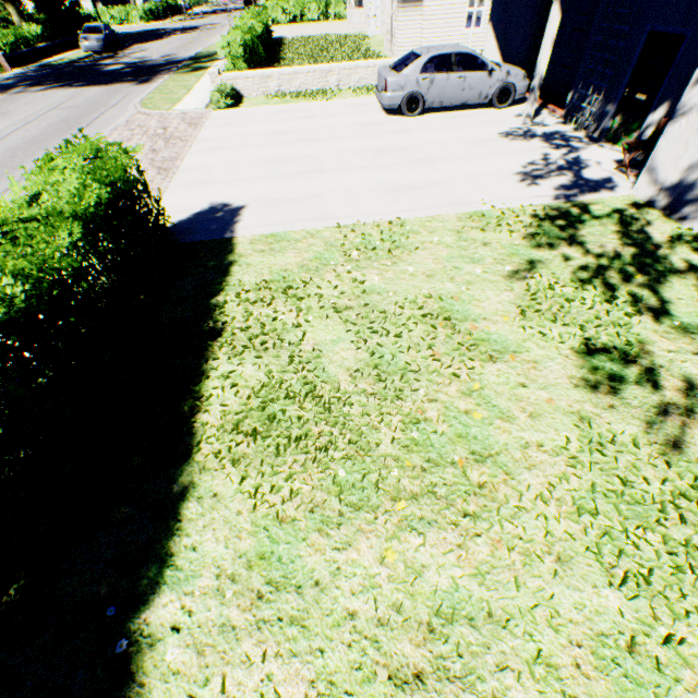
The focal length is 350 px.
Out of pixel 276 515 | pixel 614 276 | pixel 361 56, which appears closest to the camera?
pixel 276 515

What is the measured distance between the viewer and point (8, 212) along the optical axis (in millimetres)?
3844

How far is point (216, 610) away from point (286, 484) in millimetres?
1077

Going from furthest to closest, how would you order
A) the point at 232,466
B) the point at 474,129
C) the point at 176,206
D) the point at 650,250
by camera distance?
the point at 474,129 > the point at 176,206 > the point at 650,250 > the point at 232,466

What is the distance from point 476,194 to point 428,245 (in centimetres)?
231

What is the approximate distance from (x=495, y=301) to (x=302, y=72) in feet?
48.4

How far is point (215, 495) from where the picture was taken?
11.1 ft

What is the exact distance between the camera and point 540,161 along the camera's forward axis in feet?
27.7

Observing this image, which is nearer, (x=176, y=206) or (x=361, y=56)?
(x=176, y=206)

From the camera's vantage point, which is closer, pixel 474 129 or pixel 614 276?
pixel 614 276

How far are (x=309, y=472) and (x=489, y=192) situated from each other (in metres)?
6.96

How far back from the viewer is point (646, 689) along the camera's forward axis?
2.34 metres

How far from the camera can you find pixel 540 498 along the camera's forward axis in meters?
3.17

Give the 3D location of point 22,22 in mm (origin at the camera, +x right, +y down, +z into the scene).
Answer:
(-25241, -25241, 26969)

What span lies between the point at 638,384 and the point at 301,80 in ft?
54.5

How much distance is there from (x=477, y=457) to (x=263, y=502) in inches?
83.8

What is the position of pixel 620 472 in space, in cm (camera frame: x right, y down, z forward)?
(258, 118, 332)

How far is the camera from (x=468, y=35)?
18.1m

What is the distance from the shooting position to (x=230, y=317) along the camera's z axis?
5.15 m

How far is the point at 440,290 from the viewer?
532 centimetres

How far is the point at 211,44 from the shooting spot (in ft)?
92.7

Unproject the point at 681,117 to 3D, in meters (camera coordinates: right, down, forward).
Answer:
(5.72, -3.99, 6.01)

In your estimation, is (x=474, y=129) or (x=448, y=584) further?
(x=474, y=129)
